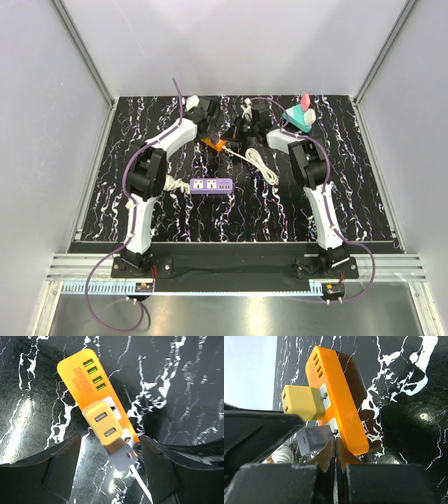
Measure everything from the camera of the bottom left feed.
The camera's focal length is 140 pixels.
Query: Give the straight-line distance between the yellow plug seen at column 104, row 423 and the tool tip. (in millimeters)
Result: 24 mm
